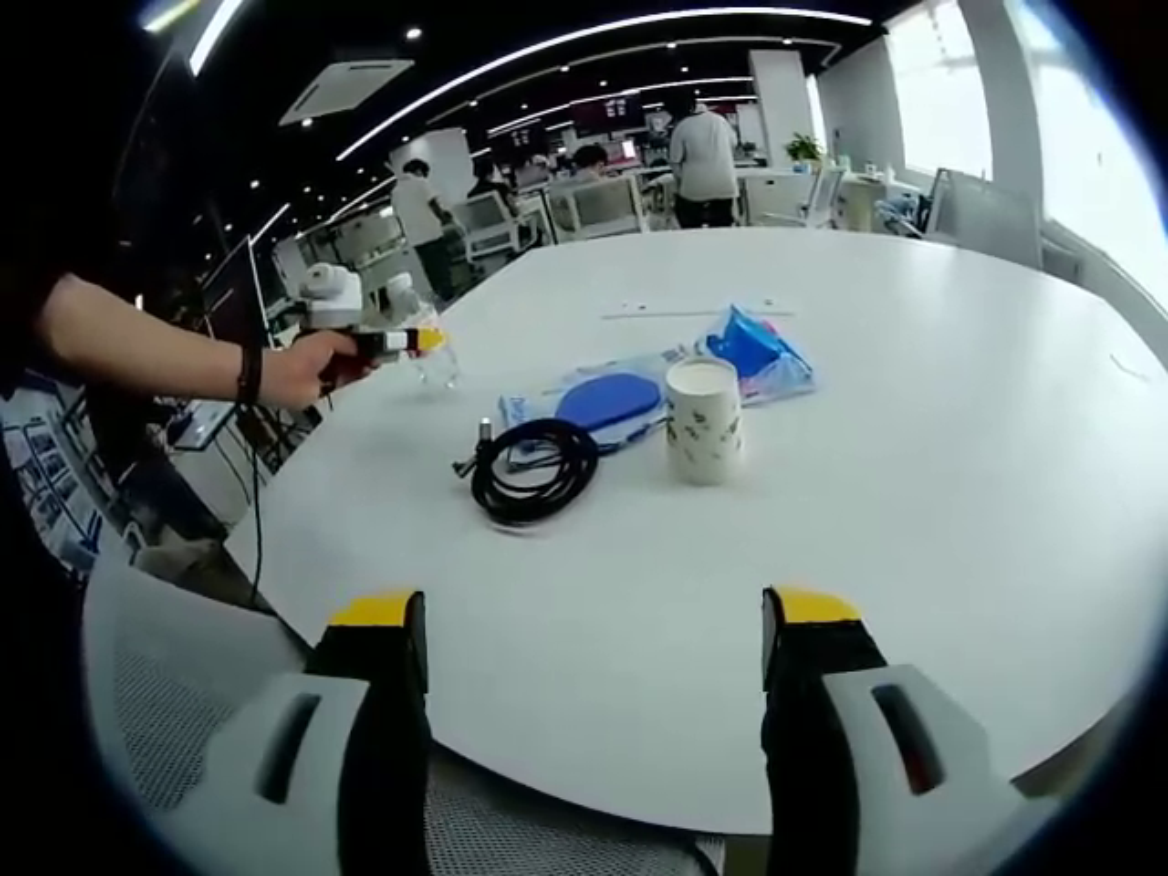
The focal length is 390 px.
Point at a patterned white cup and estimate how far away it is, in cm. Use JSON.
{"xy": [703, 418], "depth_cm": 26.3}
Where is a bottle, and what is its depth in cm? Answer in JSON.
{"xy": [431, 358], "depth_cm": 47.9}
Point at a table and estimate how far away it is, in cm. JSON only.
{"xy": [913, 475], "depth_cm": 23.2}
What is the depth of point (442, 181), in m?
4.358
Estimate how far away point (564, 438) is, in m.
0.344
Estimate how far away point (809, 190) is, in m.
2.063
